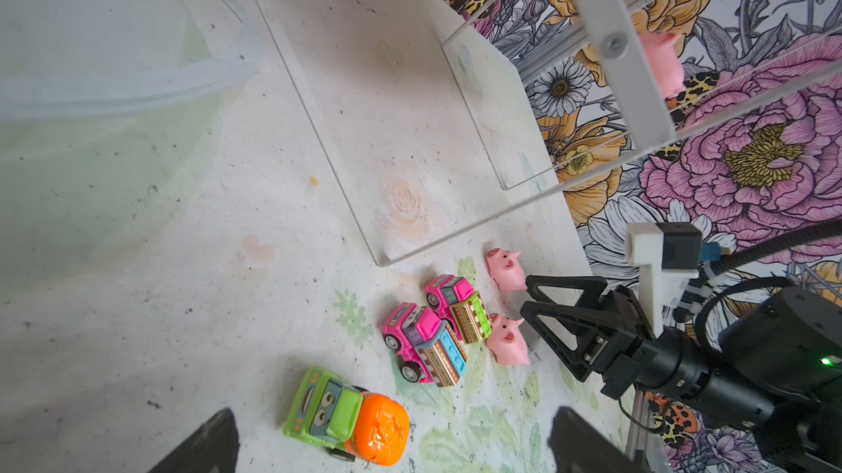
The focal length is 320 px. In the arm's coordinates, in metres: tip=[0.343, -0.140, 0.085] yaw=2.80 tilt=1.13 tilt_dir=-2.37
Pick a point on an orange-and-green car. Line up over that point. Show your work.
Orange-and-green car: pixel (340, 418)
Going straight down, the gripper lands at: (287, 430)
Offset right in the image ≈ 0.014 m
Offset up in the image ≈ 0.004 m
Image right, in the arm's axes = (cos(yaw), sin(yaw)) = (cos(2.80), sin(2.80)) = (-0.942, 0.335)
Image up, in the arm's axes = (-sin(yaw), cos(yaw)) = (-0.335, -0.942)
Move = offset right · image right + offset up · image up = 0.014 · (-0.942, 0.335) + 0.004 · (-0.335, -0.942) = (-0.015, 0.001) m
Goal = tip + move = (0.343, -0.140) + (-0.015, 0.001) = (0.328, -0.139) m
Distance to move = √((-0.015)² + 0.001²) = 0.015 m
Lined up before the move (within 0.02 m)? 0.015 < 0.02, so yes
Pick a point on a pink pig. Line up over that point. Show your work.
Pink pig: pixel (506, 343)
Going straight down, the gripper lands at: (287, 430)
Offset right in the image ≈ 0.191 m
Offset up in the image ≈ 0.059 m
Image right, in the arm's axes = (cos(yaw), sin(yaw)) = (cos(2.80), sin(2.80)) = (-0.942, 0.335)
Image up, in the arm's axes = (-sin(yaw), cos(yaw)) = (-0.335, -0.942)
Move = offset right · image right + offset up · image up = 0.191 · (-0.942, 0.335) + 0.059 · (-0.335, -0.942) = (-0.200, 0.008) m
Goal = tip + move = (0.343, -0.140) + (-0.200, 0.008) = (0.143, -0.132) m
Distance to move = √((-0.200)² + 0.008²) = 0.200 m
Lined up before the move (within 0.02 m)? 0.200 ≥ 0.02, so no
